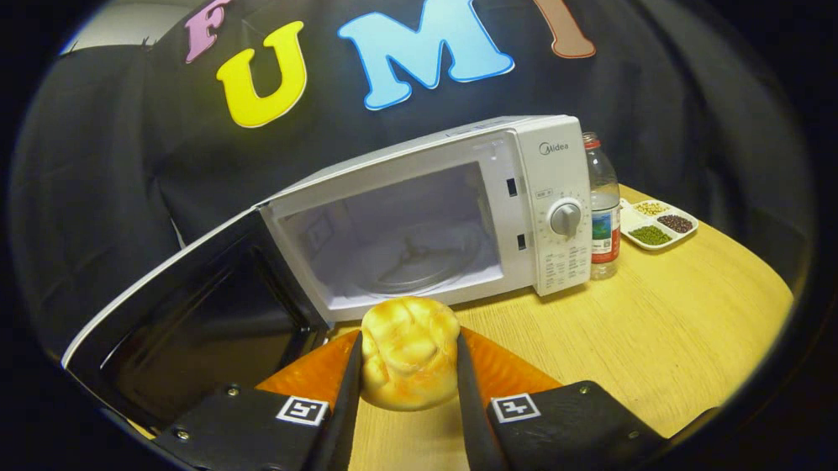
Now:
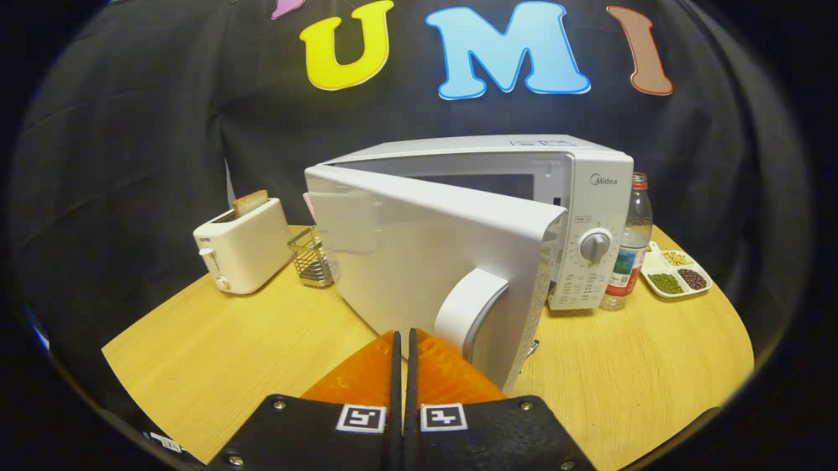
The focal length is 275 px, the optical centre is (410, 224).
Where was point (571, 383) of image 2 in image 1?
[591, 364]
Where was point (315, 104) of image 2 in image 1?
[245, 145]
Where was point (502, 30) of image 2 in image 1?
[415, 28]
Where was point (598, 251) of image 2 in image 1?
[571, 223]
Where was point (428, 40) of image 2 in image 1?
[344, 54]
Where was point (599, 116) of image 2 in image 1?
[531, 91]
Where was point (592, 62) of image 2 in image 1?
[511, 40]
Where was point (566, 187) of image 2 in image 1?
[517, 164]
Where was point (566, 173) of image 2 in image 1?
[512, 151]
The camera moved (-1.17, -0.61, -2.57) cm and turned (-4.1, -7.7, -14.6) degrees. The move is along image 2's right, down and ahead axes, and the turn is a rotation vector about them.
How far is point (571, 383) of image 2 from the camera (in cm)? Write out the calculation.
In image 1: (591, 364)
Lens distortion: too large to triangulate
Depth by eye ≈ 21.6 cm
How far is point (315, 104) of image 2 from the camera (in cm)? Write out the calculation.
In image 1: (245, 145)
Lens distortion: too large to triangulate
Depth by eye ≈ 69.2 cm
